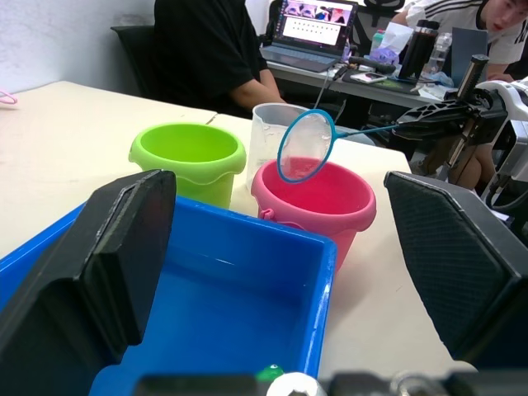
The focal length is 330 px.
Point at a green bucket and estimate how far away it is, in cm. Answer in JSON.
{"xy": [209, 153], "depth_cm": 38.7}
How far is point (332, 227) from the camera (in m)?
0.275
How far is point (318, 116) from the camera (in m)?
0.324
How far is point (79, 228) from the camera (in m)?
0.062
